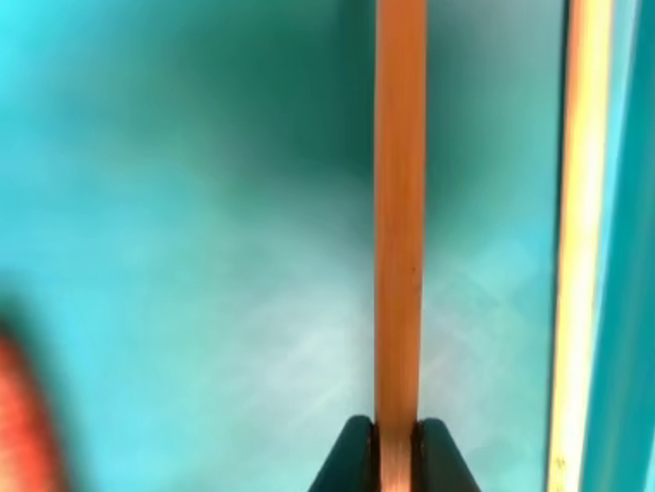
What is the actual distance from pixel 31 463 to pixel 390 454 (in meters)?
0.092

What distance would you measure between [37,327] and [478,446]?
0.108 metres

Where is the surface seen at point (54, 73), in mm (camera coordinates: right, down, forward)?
(-52, -33, 113)

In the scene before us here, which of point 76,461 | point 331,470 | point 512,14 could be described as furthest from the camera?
point 76,461

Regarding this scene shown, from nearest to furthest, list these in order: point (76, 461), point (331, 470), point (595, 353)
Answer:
1. point (331, 470)
2. point (595, 353)
3. point (76, 461)

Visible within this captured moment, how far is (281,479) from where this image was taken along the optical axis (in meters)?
0.147

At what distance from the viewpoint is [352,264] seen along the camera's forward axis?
4.82 inches

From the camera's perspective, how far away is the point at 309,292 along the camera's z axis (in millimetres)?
126

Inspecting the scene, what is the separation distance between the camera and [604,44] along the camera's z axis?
0.319 ft

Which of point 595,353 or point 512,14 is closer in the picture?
point 512,14

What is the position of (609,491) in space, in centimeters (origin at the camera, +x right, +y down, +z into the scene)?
(7.1, 6.2, 13.3)

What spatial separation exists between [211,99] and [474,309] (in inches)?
2.79

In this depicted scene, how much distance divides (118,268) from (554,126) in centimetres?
9.7

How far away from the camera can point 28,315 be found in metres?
0.134

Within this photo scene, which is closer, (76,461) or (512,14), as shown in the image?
(512,14)

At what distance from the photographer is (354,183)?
11.5 centimetres

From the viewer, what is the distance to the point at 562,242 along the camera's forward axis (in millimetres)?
113

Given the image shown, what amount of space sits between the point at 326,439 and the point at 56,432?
67mm

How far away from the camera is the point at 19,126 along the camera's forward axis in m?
0.118

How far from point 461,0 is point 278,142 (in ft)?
0.145

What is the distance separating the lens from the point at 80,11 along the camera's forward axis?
0.356ft

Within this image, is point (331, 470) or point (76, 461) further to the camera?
point (76, 461)

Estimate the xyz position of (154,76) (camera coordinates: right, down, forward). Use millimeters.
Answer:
(-33, -32, 112)
